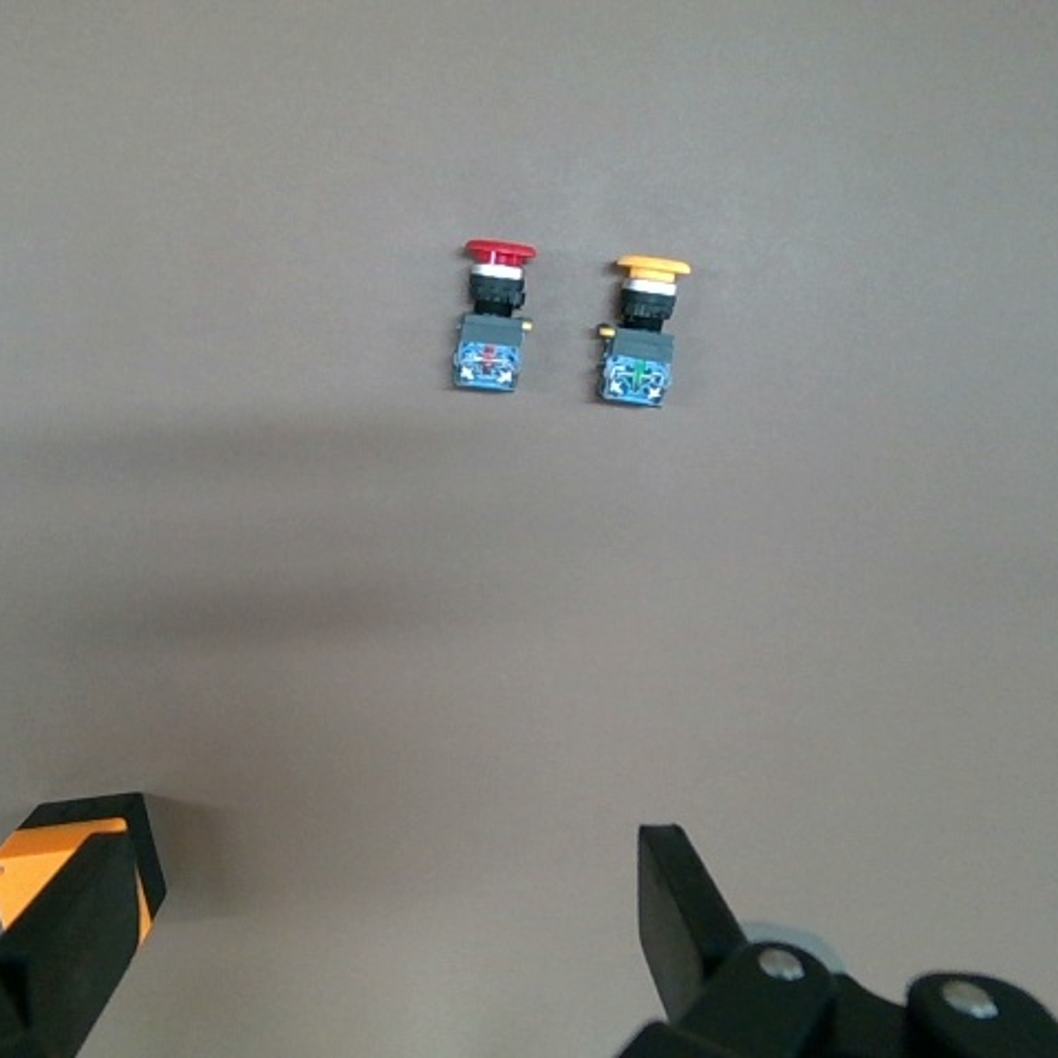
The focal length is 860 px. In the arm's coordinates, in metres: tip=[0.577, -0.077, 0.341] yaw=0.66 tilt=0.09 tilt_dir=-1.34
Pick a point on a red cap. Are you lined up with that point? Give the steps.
Red cap: at (490, 252)
Where the gripper would land: (441, 518)
Offset right in the picture ≈ 0.028 m
Offset up in the picture ≈ 0.147 m
Picture right, in the arm's axes = (cos(yaw), sin(yaw)) = (cos(0.66), sin(0.66)) = (0.790, 0.613)
Picture up, in the arm's axes = (-sin(yaw), cos(yaw)) = (-0.613, 0.790)
Move = offset right · picture right + offset up · picture up = 0.028 · (0.790, 0.613) + 0.147 · (-0.613, 0.790) = (-0.068, 0.133) m
Goal = tip + move = (0.577, -0.077) + (-0.068, 0.133) = (0.509, 0.056) m
Distance to move = √((-0.068)² + 0.133²) = 0.149 m
Lined up (within 0.02 m)? 0.149 ≥ 0.02, so no
